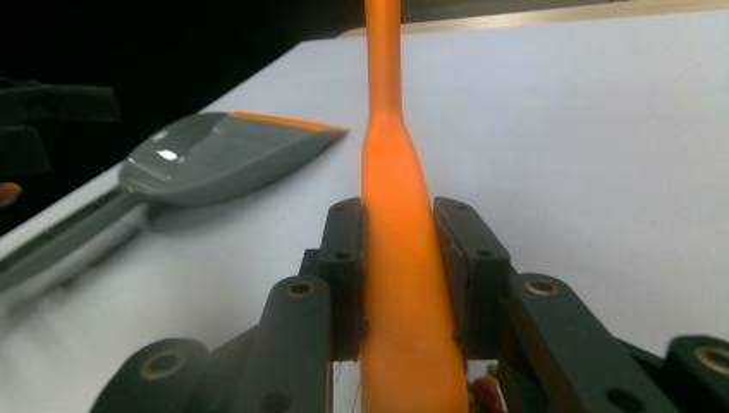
camera proximity point (275,222) vs point (387,57) = point (387,57)
estimated depth of the dustpan @ (215,159) (cm) = 34.6
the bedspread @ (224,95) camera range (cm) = Bedspread not visible
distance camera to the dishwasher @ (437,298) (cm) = Not in the image
